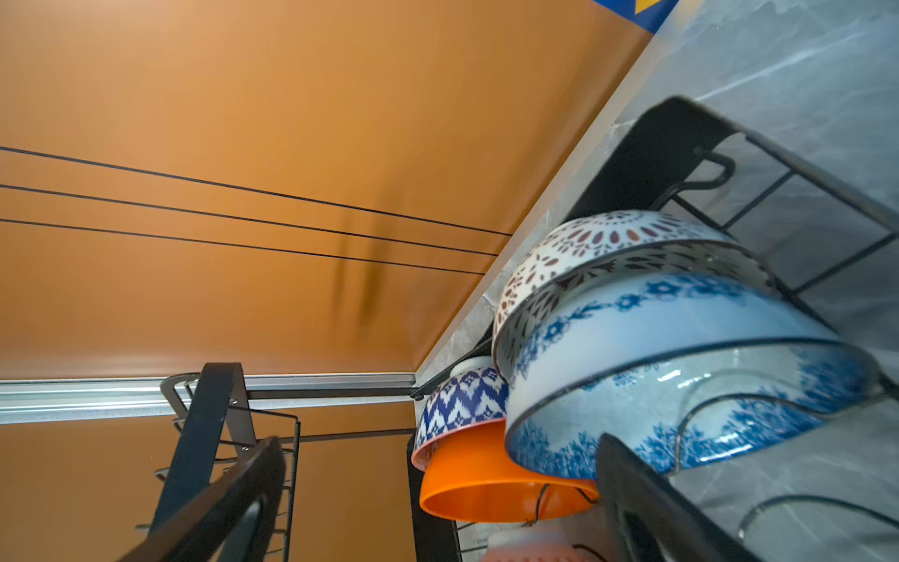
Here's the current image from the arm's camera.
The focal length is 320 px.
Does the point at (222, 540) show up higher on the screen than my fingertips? no
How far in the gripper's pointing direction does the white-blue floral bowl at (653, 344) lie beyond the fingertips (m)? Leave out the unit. 0.005
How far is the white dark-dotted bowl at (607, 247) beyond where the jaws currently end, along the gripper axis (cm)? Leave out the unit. 3.9
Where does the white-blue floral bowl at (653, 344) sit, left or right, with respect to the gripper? right
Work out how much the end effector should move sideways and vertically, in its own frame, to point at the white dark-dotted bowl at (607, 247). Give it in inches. right: 2.4 and up: 1.8
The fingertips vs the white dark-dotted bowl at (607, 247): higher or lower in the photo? lower
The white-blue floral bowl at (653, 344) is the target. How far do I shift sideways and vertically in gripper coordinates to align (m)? right: 0.059 and up: 0.033
